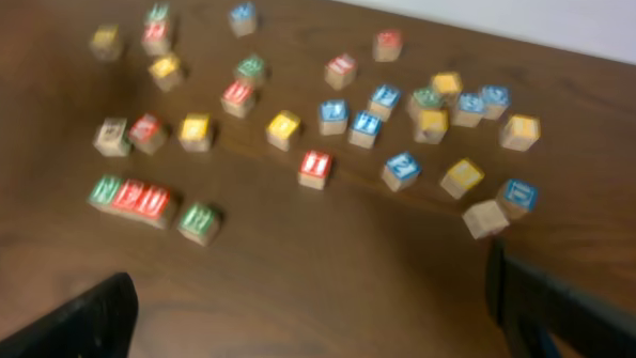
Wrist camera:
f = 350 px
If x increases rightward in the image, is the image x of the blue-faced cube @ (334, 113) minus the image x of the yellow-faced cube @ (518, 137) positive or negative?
negative
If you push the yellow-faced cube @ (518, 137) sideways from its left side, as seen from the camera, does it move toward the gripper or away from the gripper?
away from the gripper
